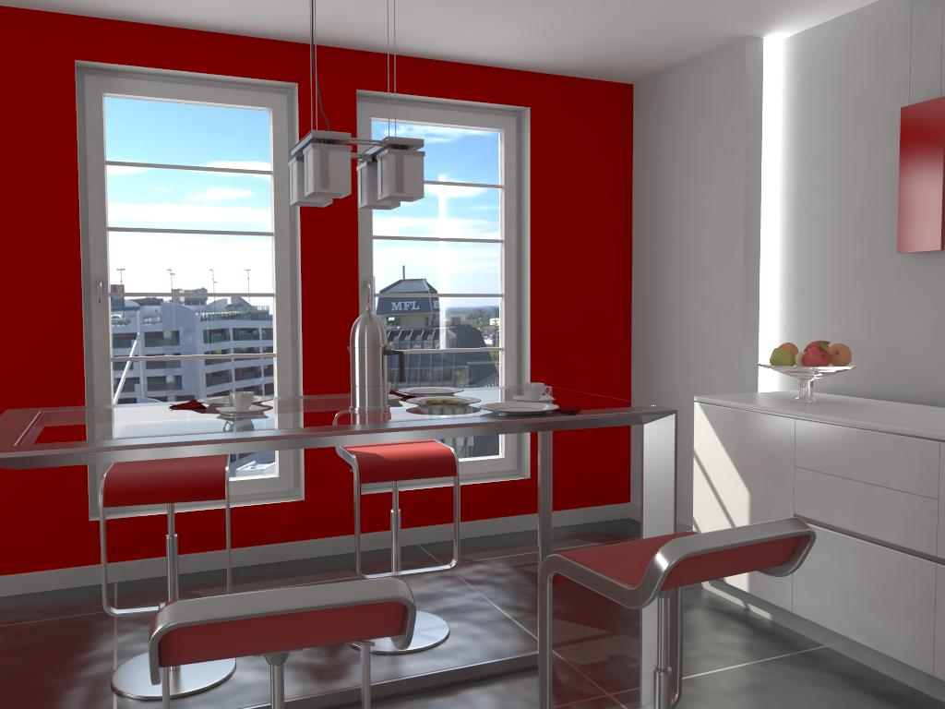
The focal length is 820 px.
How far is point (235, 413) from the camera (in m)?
2.20
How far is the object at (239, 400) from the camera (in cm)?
220.6
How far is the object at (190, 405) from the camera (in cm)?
235.5
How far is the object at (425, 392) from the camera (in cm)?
265.7
